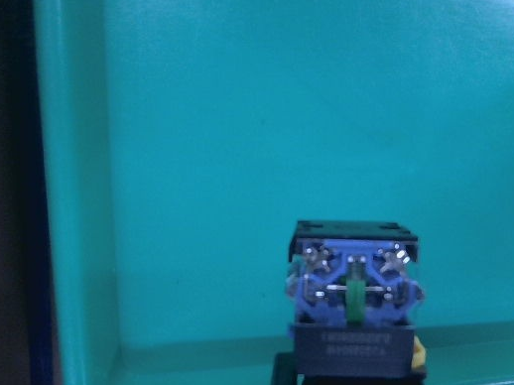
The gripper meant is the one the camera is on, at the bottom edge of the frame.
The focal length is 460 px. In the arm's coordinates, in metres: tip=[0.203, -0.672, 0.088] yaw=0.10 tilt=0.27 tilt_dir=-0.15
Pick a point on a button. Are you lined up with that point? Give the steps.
Button: at (353, 298)
Where the gripper would land: (341, 380)
Error right in the image ≈ -0.005 m (measured parallel to the ground, though from here the point appears right of the landing spot)
Error up in the image ≈ 0.040 m
Image right, in the arm's axes = (cos(yaw), sin(yaw)) = (cos(0.10), sin(0.10)) = (0.995, 0.100)
Image up, in the arm's axes = (-sin(yaw), cos(yaw)) = (-0.100, 0.995)
Move = error right × image right + error up × image up = -0.005 × (0.995, 0.100) + 0.040 × (-0.100, 0.995) = (-0.009, 0.039) m
New position = tip + move = (0.203, -0.672) + (-0.009, 0.039) = (0.194, -0.633) m
Distance to move = √((-0.009)² + 0.039²) = 0.040 m
Lined up (within 0.02 m)? 0.040 ≥ 0.02, so no
